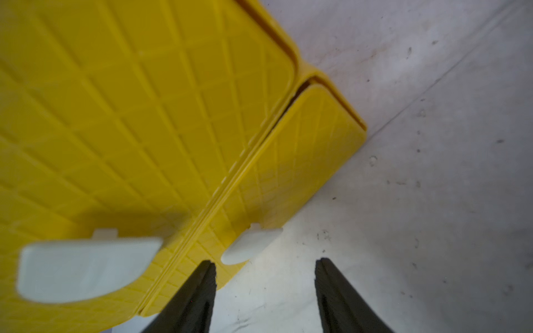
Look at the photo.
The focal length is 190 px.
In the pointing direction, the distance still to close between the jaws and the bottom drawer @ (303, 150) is 2.0 cm.
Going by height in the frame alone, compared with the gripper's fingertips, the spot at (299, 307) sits lower.
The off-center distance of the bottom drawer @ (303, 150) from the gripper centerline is 1.8 cm right.
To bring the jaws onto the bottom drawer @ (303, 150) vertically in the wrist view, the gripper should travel 5.3 cm up.
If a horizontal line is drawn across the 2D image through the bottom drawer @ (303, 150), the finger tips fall below it.
